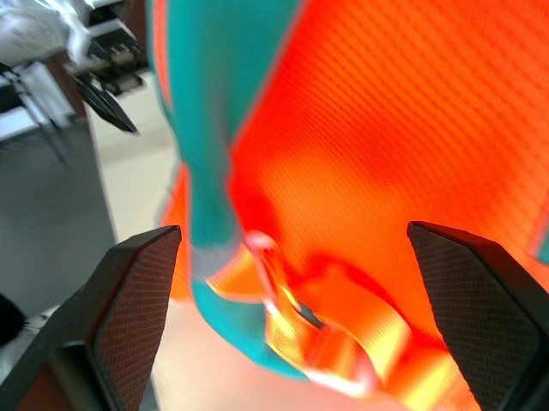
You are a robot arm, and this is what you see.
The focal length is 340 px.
Q: Depth estimate for pixel (117, 339), please. (Unit: cm) Digits only.
A: 6.2
Q: I want to know how far pixel (359, 45) is from the camera. (Unit: cm) Digits only.
A: 10.1
Q: Need to know the nearer one: pixel (173, 237) or pixel (273, 325).
A: pixel (173, 237)
